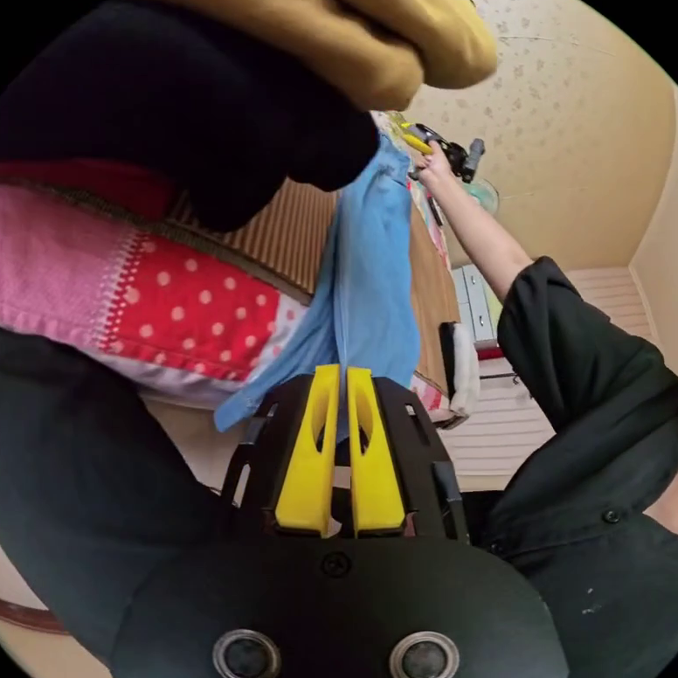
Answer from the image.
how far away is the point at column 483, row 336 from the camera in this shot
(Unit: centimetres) approximately 238.3 centimetres
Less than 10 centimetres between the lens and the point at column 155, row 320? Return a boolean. false
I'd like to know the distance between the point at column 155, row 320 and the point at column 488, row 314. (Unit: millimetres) approximately 2859 millimetres
